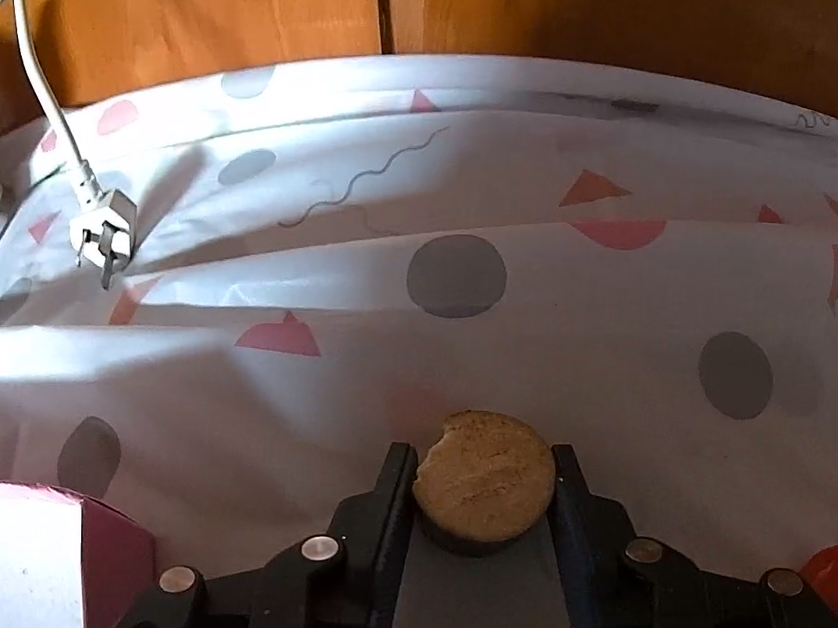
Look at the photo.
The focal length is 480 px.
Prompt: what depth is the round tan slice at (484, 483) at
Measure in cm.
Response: Roughly 10.1 centimeters.

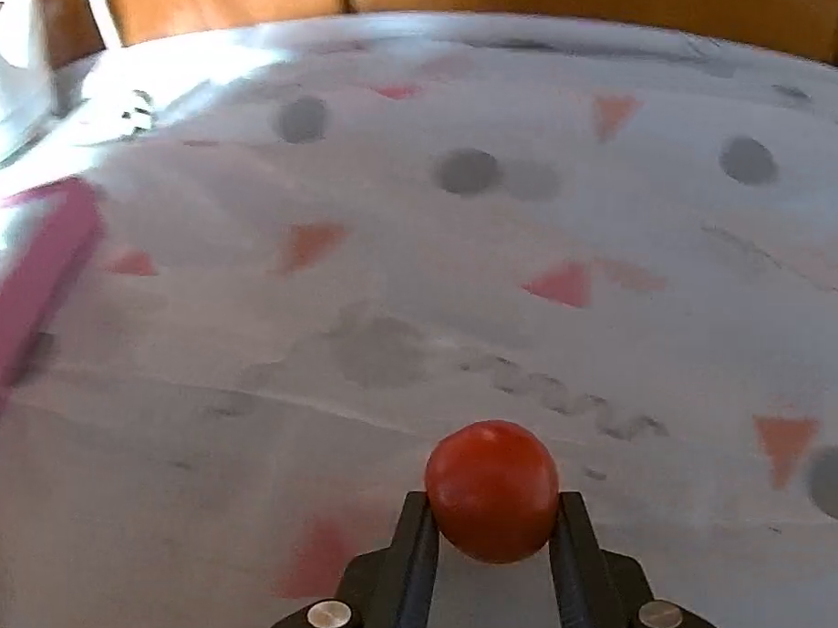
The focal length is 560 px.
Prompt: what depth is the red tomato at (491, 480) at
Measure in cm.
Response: Roughly 11.0 centimeters.

